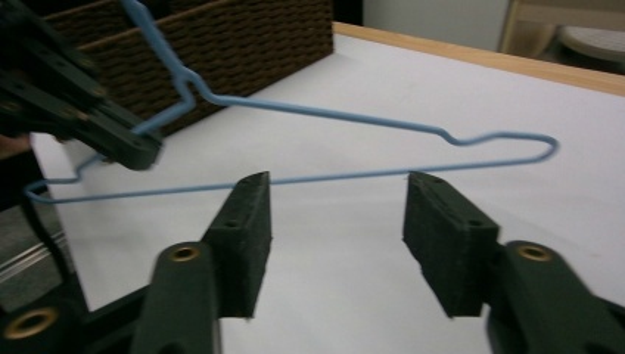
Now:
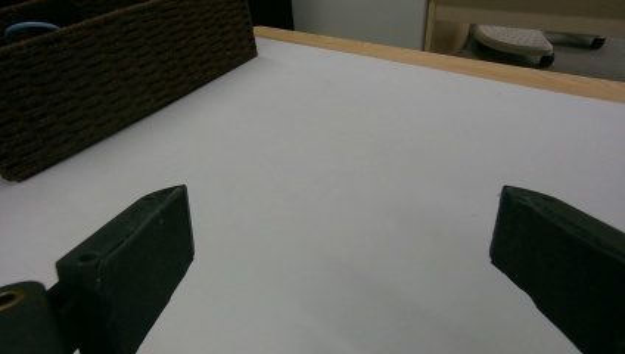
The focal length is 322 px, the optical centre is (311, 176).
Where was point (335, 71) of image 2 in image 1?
[418, 74]
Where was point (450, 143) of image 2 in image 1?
[558, 166]
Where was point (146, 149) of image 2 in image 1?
[225, 142]
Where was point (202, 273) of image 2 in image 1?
[282, 279]
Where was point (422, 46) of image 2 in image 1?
[498, 47]
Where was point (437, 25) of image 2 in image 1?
[518, 26]
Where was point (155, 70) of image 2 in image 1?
[237, 63]
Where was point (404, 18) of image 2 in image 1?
[481, 17]
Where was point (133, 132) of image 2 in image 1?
[212, 122]
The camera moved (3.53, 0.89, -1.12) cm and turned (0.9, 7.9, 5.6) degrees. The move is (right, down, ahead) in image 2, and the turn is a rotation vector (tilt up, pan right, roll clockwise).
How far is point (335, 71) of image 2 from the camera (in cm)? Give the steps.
Same point in image 1: (418, 74)
Lens distortion: small
Corrected for the turn = (418, 74) rotated by (-0.9, -7.9, -5.6) degrees = (361, 75)
Parallax in x = 361 - 335 = 26 px
Pixels from centre = 361 - 311 = 50 px
Depth = (focal length * move right - pixels from centre * move ahead) / parallax = (322 * 3.53 - 50 * (-1.12)) / 26 = (1136.66 - (-56)) / 26 = 1192.66 / 26 = 45.9 cm
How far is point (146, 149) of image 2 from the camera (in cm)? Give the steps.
Same point in image 1: (225, 142)
Lens distortion: small
Corrected for the turn = (225, 142) rotated by (-0.9, -7.9, -5.6) degrees = (173, 157)
Parallax in x = 173 - 146 = 27 px
Pixels from centre = 173 - 311 = -138 px
Depth = (focal length * move right - pixels from centre * move ahead) / parallax = (322 * 3.53 - (-138) * (-1.12)) / 27 = (1136.66 - 154.56) / 27 = 982.1 / 27 = 36.4 cm
